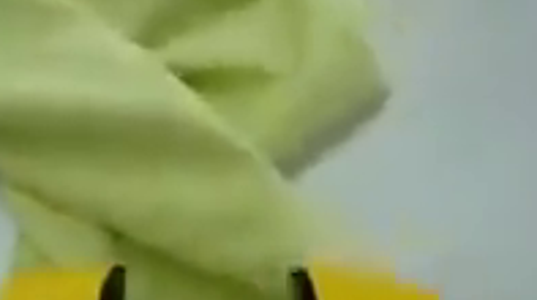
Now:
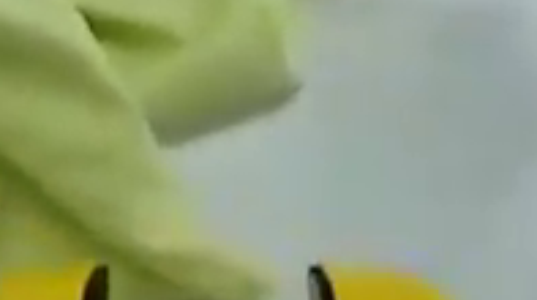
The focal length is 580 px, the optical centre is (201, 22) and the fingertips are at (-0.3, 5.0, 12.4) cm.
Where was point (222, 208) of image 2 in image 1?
[360, 228]
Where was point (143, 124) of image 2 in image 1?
[269, 169]
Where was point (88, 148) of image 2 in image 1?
[228, 212]
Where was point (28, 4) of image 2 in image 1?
[114, 75]
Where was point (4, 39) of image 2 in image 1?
[101, 119]
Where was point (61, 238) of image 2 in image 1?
out of view
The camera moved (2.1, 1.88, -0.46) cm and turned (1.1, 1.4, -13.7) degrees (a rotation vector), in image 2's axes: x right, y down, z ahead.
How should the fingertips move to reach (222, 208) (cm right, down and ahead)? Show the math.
Match in image 1: (360, 228)
Lens distortion: too large to triangulate
Estimated depth ~ 16.7 cm
Right of the camera ~ 0.6 cm
Down from the camera ~ 5.6 cm
From the fingertips = (right, down, depth) - fingertips = (0.6, 5.6, 16.7) - (-0.3, 5.0, 12.4) = (0.9, 0.6, 4.3) cm
Would the fingertips close on that exact spot? no
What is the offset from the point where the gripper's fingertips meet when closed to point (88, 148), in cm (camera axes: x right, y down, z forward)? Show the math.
Match in image 1: (228, 212)
Lens distortion: small
With the camera's turn undone = (228, 212) rotated by (-1.1, -1.4, 13.7) degrees = (167, 224)
Disparity in x = 167 - 88 = 79 px
Pixels from centre = 167 - 201 = -34 px
Depth = (focal length * move right - pixels from centre * move ahead) / disparity = (580 * 2.1 - (-34) * (-0.46)) / 79 = (1218 - 15.64) / 79 = 1202.36 / 79 = 15.2 cm
Right of the camera ~ -3.1 cm
Down from the camera ~ 3.4 cm
From the fingertips = (right, down, depth) - fingertips = (-3.1, 3.4, 15.2) - (-0.3, 5.0, 12.4) = (-2.8, -1.6, 2.8) cm
Would the fingertips close on that exact spot? no
